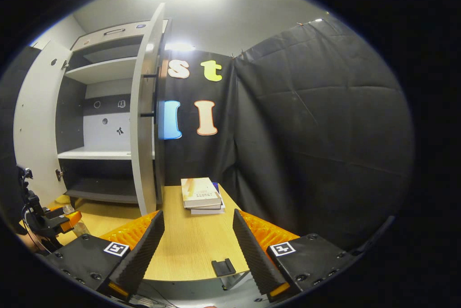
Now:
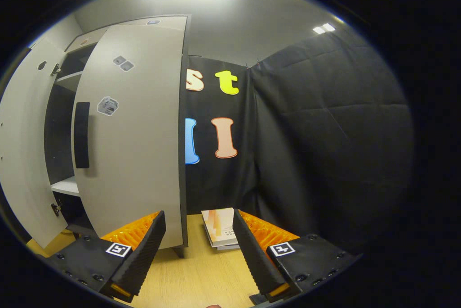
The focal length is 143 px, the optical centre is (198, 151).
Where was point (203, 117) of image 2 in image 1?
[187, 100]
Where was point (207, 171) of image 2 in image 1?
[189, 146]
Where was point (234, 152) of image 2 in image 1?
[214, 130]
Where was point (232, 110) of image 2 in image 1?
[214, 94]
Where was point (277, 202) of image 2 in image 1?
[253, 177]
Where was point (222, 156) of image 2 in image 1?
[203, 134]
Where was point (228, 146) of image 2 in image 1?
[209, 125]
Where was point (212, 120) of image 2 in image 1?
[195, 103]
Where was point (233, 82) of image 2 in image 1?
[217, 70]
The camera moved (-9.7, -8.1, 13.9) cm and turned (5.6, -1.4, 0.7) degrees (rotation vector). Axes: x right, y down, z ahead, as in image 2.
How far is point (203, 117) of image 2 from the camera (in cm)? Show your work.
Same point in image 1: (187, 100)
Lens distortion: too large to triangulate
Estimated depth ~ 91.2 cm
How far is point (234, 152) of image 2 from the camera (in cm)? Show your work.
Same point in image 1: (214, 130)
Lens distortion: small
Corrected for the turn = (214, 130) rotated by (-5.6, 1.4, -0.7) degrees = (217, 144)
Disparity in x = 217 - 234 = -17 px
Pixels from centre = 217 - 198 = 19 px
Depth = (focal length * move right - pixels from centre * move ahead) / disparity = (143 * (-9.7) - 19 * 13.9) / (-17) = (-1387.1 - 264.1) / (-17) = -1651.2 / (-17) = 97.1 cm
